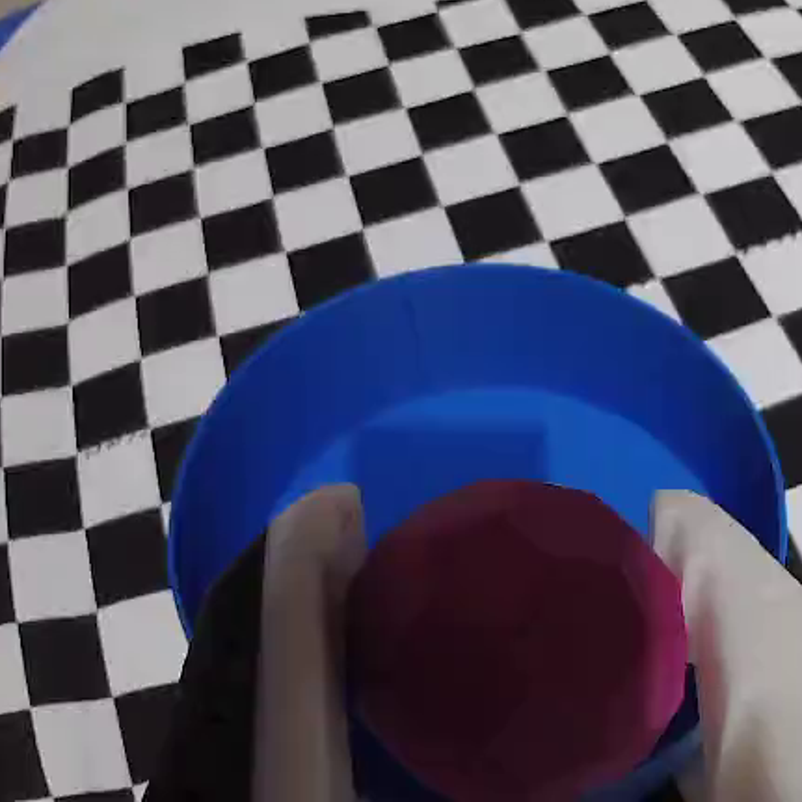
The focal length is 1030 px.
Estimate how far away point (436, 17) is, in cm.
30.0
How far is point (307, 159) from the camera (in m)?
0.27
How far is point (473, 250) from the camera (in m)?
0.25
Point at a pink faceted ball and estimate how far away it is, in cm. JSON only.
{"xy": [518, 635], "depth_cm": 9.2}
